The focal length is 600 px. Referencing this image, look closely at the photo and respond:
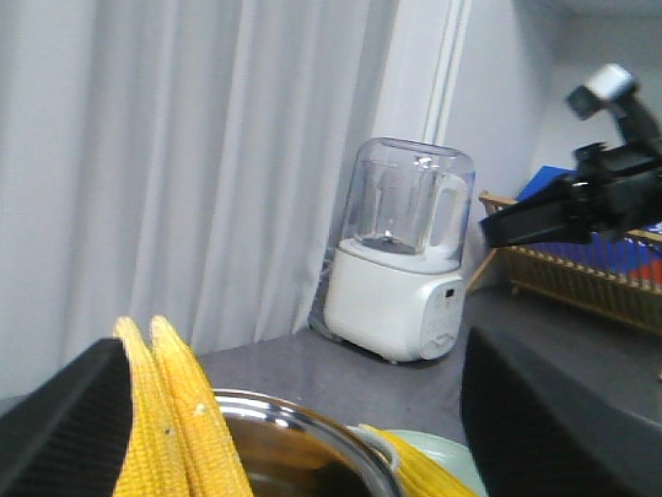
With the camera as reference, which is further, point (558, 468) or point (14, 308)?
point (14, 308)

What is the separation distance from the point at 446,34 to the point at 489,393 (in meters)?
1.175

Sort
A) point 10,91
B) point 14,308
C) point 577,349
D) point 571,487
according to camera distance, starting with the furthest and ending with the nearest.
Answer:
point 577,349 > point 14,308 > point 10,91 > point 571,487

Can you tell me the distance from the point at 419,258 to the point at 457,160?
6.95 inches

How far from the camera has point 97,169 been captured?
0.726 meters

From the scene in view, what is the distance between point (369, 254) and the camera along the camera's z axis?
3.343 feet

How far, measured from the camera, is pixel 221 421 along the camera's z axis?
1.613 ft

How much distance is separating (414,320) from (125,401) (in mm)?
891

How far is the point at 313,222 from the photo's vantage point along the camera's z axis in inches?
40.90

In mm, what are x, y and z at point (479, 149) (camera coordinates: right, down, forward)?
(340, -229, 1412)

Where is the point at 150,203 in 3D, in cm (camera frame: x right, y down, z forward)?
(-23.4, -5.8, 77.2)

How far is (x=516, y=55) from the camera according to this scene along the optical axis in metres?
1.432

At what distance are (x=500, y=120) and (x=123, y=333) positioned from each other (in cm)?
120.1

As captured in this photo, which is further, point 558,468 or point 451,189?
point 451,189

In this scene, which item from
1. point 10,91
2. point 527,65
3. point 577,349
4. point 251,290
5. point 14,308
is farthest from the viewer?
point 527,65

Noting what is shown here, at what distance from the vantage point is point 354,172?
1061 millimetres

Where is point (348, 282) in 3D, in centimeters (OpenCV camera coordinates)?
(2.9, 5.9, 103.8)

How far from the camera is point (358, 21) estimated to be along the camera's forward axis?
99.9 cm

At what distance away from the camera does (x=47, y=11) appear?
0.617m

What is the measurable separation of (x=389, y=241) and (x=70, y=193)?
55.9 cm

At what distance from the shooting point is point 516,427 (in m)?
0.100

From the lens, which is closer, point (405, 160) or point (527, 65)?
point (405, 160)

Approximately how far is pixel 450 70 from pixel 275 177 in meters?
0.484
